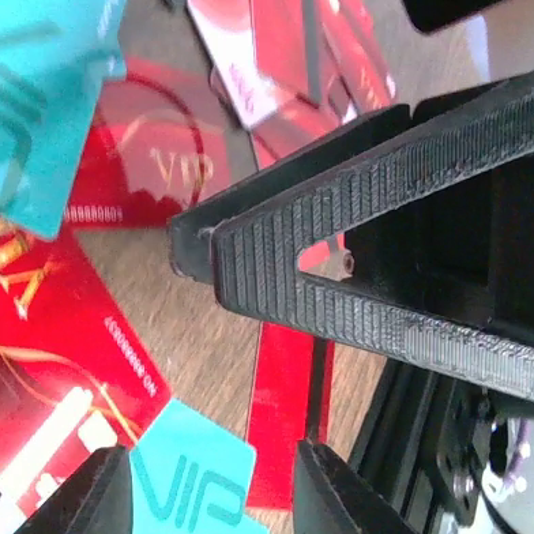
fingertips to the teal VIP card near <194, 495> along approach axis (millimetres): 50
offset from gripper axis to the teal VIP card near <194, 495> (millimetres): left by 6, then down by 57
